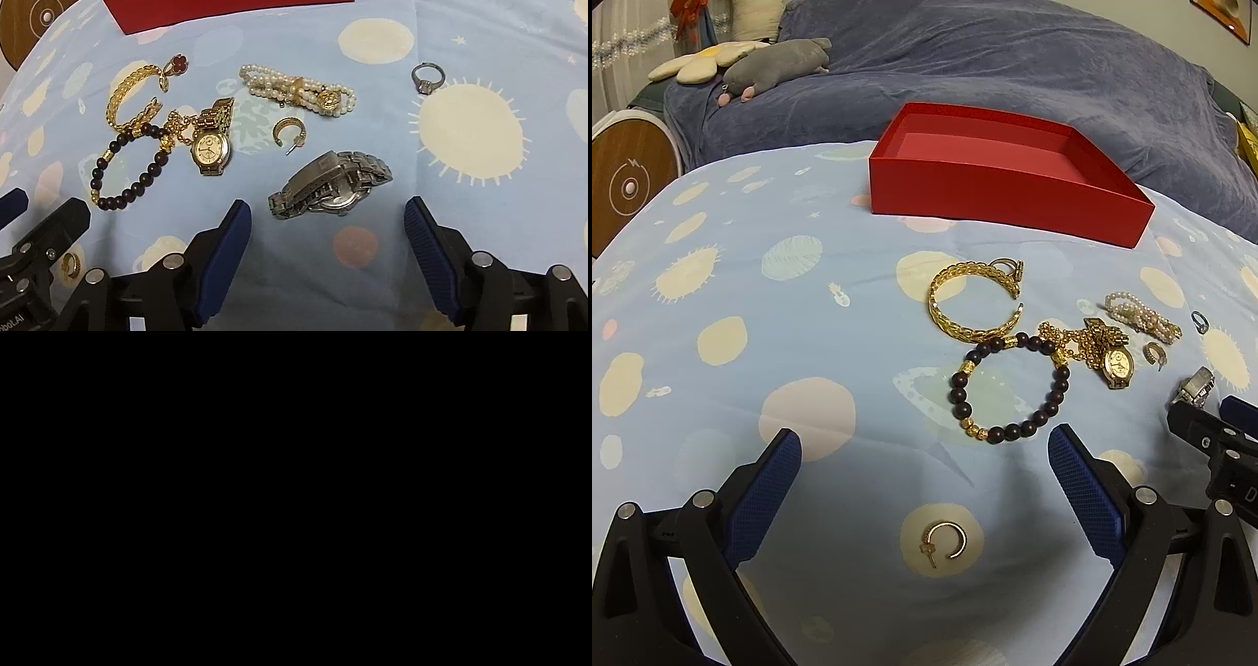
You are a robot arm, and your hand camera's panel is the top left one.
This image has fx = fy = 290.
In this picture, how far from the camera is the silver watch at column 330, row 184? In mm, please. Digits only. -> 123
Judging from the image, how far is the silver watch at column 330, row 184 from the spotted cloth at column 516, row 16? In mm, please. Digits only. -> 197
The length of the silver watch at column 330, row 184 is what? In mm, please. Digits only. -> 49
